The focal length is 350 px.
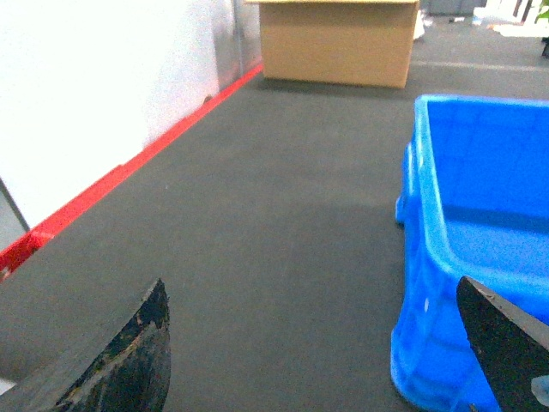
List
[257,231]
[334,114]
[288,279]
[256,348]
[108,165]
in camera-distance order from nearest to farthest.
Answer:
[256,348] → [288,279] → [257,231] → [108,165] → [334,114]

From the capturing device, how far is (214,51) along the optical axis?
3.352 feet

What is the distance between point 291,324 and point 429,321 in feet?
0.560

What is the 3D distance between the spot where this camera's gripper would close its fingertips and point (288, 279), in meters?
0.334

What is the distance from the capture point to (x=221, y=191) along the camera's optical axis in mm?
609

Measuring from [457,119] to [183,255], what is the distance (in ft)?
1.326

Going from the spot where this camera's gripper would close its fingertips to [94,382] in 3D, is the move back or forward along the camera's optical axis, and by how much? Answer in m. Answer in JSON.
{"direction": "back", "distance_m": 0.033}

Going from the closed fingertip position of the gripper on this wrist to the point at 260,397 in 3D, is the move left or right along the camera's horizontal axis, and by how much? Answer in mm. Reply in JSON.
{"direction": "left", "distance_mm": 29}

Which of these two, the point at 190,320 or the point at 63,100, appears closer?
the point at 190,320

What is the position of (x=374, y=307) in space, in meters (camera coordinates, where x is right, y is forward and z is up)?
(0.102, 0.390, -0.105)

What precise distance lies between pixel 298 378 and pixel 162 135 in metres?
0.712

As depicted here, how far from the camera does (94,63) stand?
0.639 meters

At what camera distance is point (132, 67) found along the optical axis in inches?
28.79

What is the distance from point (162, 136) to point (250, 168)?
1.008 ft

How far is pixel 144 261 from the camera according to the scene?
18.36 inches

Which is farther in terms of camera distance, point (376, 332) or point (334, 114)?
point (334, 114)

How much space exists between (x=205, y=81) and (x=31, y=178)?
0.590 metres

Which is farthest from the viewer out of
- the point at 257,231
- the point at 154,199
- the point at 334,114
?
the point at 334,114

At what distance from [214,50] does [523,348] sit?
1111 millimetres

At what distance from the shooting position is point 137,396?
0.080 meters

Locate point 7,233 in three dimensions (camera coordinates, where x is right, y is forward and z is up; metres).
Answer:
(-0.414, 0.519, -0.029)

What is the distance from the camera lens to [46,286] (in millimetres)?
437

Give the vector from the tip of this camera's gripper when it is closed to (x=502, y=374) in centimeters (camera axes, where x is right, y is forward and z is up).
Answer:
(4.5, -1.6, -1.7)

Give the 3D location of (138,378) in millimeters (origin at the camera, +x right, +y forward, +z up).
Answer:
(-33, 79, -38)

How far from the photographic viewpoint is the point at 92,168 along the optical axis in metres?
0.669

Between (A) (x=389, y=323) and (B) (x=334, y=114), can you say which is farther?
(B) (x=334, y=114)

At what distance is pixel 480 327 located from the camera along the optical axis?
0.092m
